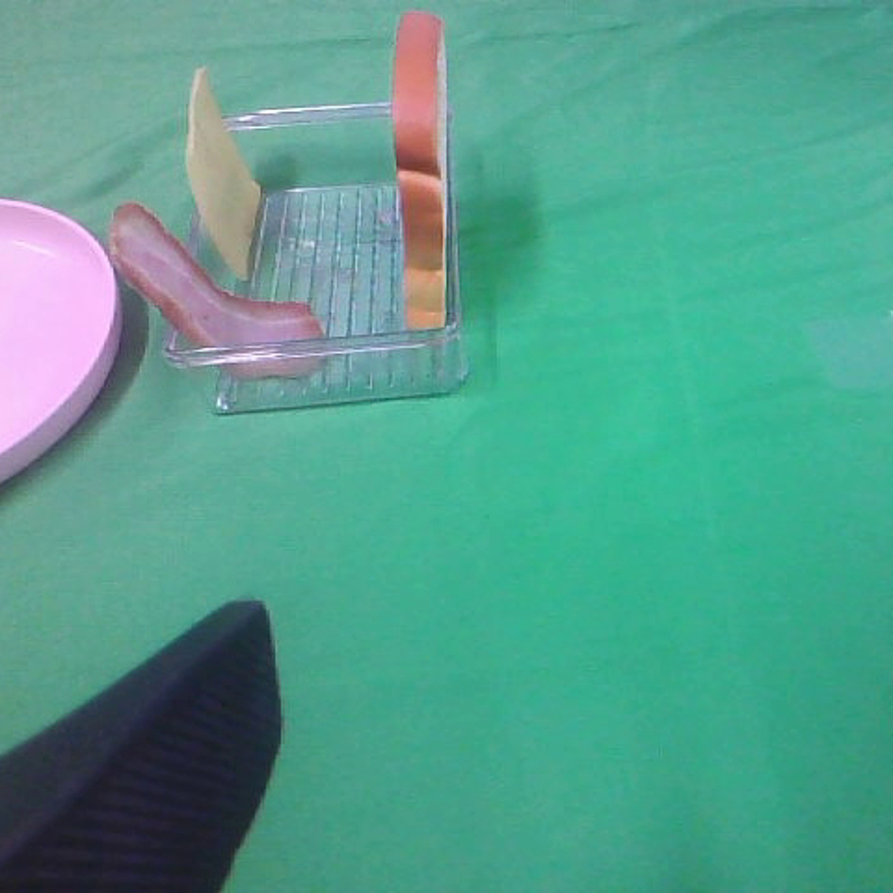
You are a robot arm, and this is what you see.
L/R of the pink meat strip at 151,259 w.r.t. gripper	Left
